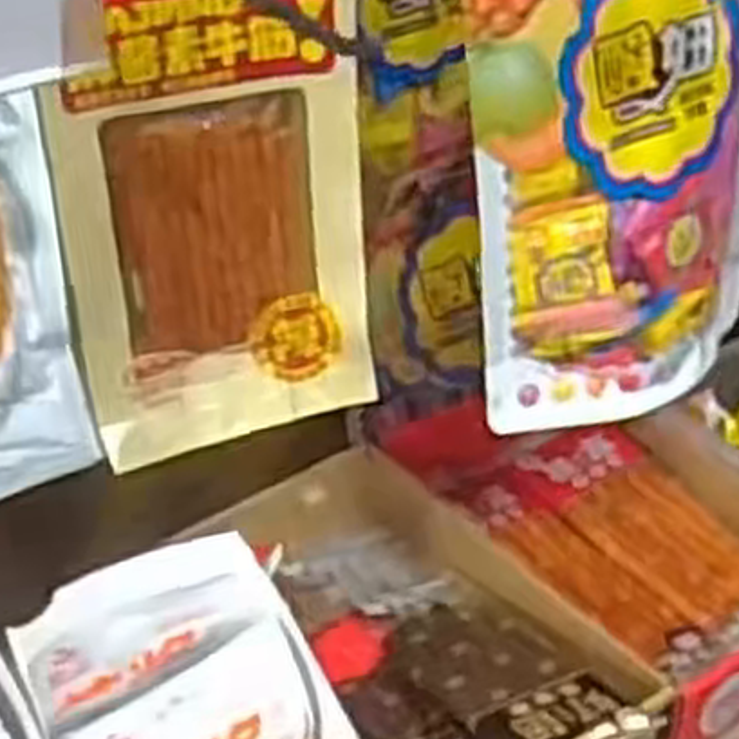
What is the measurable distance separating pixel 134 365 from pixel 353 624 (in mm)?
225

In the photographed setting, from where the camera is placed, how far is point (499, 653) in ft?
2.281

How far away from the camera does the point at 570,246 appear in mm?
636

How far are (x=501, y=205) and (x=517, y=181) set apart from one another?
0.043 feet

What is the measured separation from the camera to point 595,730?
62.9 centimetres

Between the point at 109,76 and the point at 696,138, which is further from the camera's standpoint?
the point at 696,138

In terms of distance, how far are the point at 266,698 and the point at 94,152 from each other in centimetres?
24.1

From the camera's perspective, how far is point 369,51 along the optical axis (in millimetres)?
733

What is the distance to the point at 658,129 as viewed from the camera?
636 millimetres

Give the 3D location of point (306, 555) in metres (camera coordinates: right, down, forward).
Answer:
(-0.036, 0.108, 0.827)

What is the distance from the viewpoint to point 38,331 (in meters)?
0.501

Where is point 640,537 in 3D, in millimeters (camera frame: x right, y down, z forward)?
(154, 96, 797)

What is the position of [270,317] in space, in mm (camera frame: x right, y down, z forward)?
(-41, -22, 599)

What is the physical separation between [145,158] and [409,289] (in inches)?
11.56

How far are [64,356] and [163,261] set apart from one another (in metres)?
0.075

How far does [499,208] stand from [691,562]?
26.6cm

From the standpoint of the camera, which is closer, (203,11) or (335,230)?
(203,11)

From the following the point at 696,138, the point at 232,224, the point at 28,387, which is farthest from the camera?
the point at 696,138

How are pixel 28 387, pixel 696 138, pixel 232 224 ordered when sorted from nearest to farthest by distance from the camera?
pixel 28 387
pixel 232 224
pixel 696 138

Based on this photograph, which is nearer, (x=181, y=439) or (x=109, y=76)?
(x=109, y=76)

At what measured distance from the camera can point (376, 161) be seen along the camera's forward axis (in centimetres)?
77.0

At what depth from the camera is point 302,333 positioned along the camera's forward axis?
0.607 m

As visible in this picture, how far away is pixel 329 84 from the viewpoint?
0.562 meters
